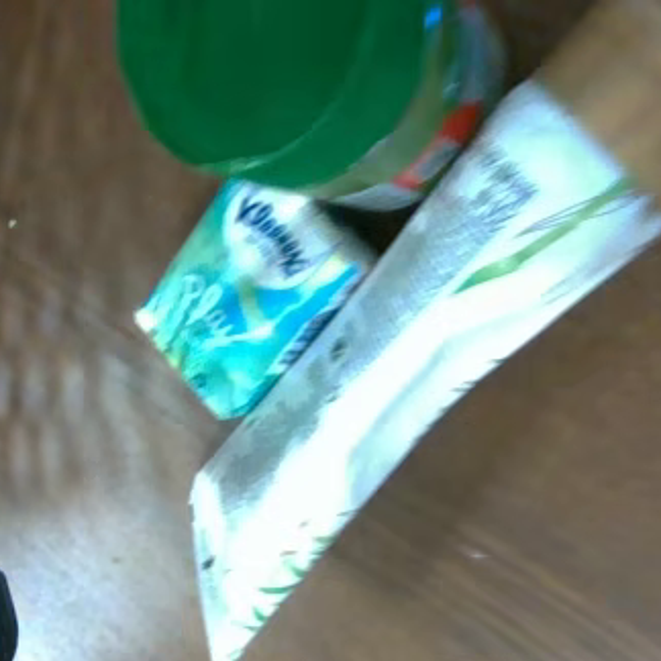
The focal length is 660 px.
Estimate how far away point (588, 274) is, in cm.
15.2
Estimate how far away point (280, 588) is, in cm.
19.9
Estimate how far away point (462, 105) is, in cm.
15.8
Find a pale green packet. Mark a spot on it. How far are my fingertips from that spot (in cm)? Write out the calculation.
Where the fingertips would meet: pixel (337, 608), depth ≈ 9.5 cm
Pale green packet: pixel (270, 266), depth ≈ 19.9 cm
Ahead = object depth − fingertip depth = 19.9 − 9.5 = 10.4 cm
Right of the fingertips ≈ -2.0 cm
Down from the fingertips ≈ -6.4 cm
Straight-line distance = √(ahead² + right² + down²) = √(10.4² + (-2.0)² + (-6.4)²) = 12.4 cm
